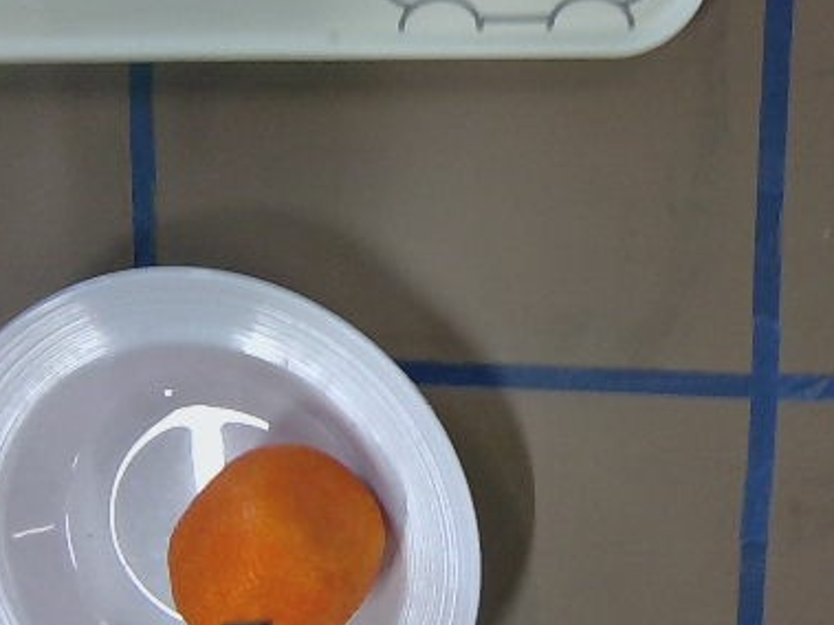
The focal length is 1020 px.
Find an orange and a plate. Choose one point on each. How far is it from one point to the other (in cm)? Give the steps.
Orange: at (278, 542), depth: about 36.1 cm
Plate: at (84, 428), depth: about 40.8 cm
Offset across the image: about 9.4 cm
Depth offset = 40.8 - 36.1 = 4.7 cm
Total distance = sqrt(offset across the image^2 + depth offset^2) = sqrt(9.4^2 + 4.7^2) = 10.5 cm
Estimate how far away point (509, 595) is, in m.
0.419
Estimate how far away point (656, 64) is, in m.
0.382
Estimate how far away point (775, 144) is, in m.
0.381
